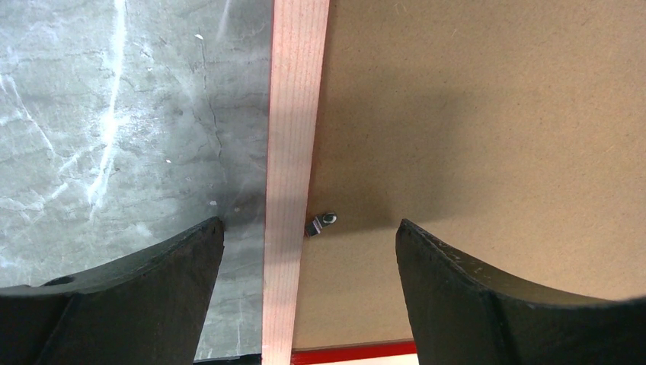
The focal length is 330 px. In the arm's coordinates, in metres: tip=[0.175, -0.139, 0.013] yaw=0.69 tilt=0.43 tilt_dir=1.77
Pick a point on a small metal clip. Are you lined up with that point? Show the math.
Small metal clip: pixel (324, 220)
Going straight down, the gripper lands at: (307, 218)
Error right in the image: about 0.008 m
Error up in the image: about -0.003 m
Image right, in the arm's axes = (cos(yaw), sin(yaw)) = (cos(0.69), sin(0.69)) = (0.771, 0.637)
Image up, in the arm's axes = (-sin(yaw), cos(yaw)) = (-0.637, 0.771)
Move = error right * image right + error up * image up = 0.008 * (0.771, 0.637) + (-0.003) * (-0.637, 0.771) = (0.008, 0.003) m
Goal = tip + move = (0.175, -0.139) + (0.008, 0.003) = (0.183, -0.136) m
Distance to move = sqrt(0.008^2 + 0.003^2) = 0.009 m
Lined up (within 0.02 m)? 0.009 < 0.02, so yes
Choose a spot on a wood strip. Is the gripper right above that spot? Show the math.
Wood strip: pixel (299, 14)
Going straight down, the gripper lands at: (307, 218)
Error right in the image: about -0.002 m
Error up in the image: about 0.084 m
Image right, in the arm's axes = (cos(yaw), sin(yaw)) = (cos(0.69), sin(0.69)) = (0.771, 0.637)
Image up, in the arm's axes = (-sin(yaw), cos(yaw)) = (-0.637, 0.771)
Move = error right * image right + error up * image up = -0.002 * (0.771, 0.637) + 0.084 * (-0.637, 0.771) = (-0.055, 0.063) m
Goal = tip + move = (0.175, -0.139) + (-0.055, 0.063) = (0.120, -0.076) m
Distance to move = sqrt((-0.055)^2 + 0.063^2) = 0.084 m
Lined up (within 0.02 m)? 0.084 >= 0.02, so no
